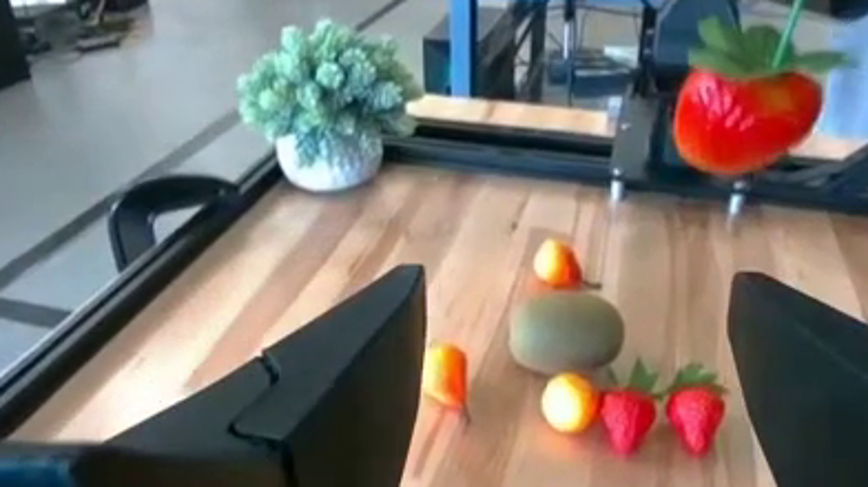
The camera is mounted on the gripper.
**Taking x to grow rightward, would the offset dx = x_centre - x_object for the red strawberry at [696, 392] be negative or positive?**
negative

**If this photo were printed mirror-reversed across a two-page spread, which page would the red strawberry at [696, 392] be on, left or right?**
left

